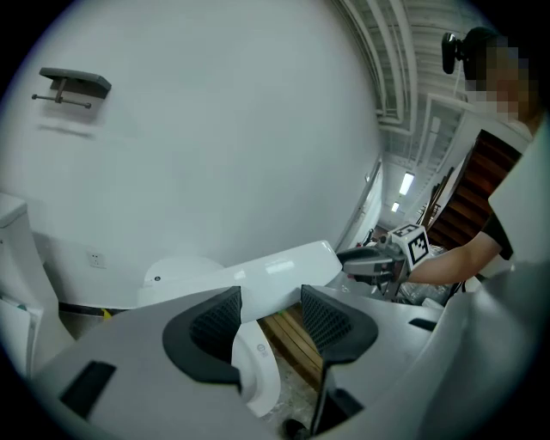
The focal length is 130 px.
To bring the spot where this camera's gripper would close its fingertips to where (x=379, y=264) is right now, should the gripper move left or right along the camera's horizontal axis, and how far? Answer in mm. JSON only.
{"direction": "right", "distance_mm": 183}

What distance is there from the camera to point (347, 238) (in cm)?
220.1

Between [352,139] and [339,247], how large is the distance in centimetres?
170.2

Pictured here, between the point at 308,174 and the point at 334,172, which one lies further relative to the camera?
the point at 334,172

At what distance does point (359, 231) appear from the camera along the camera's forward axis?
113.30 inches

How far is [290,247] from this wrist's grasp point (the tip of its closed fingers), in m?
1.023

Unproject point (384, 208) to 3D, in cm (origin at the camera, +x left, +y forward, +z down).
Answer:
(-476.5, 462.7, -54.4)

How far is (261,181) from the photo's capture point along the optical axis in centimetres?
64.5

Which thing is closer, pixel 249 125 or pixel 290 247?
pixel 249 125

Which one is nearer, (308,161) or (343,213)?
(308,161)

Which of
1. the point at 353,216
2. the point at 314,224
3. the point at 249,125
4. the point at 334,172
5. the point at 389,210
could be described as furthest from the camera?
the point at 389,210

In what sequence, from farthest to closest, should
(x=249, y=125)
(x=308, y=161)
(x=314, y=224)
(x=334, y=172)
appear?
(x=314, y=224), (x=334, y=172), (x=308, y=161), (x=249, y=125)

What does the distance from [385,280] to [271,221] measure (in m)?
0.665

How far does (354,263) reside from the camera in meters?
0.212

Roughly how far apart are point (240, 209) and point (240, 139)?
323 mm

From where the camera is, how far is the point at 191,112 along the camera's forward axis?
327mm

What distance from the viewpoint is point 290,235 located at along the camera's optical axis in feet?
3.347

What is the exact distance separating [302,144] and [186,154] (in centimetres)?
60.3

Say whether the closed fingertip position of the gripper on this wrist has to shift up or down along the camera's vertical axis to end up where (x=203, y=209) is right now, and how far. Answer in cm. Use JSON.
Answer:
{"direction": "up", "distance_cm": 10.4}

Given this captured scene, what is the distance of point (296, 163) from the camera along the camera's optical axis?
73.0 cm

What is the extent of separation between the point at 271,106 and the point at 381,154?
2435mm

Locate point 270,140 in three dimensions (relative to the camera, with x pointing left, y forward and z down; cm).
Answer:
(1.9, 56.8, -38.8)

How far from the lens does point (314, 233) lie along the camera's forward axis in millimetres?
1298

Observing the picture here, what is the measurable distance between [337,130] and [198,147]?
97.4cm

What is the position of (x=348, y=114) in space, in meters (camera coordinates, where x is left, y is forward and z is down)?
(-0.623, 0.823, -0.894)

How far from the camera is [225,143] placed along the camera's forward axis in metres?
0.458

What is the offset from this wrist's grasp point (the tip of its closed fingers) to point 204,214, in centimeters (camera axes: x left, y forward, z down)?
(31.5, 42.0, -8.2)
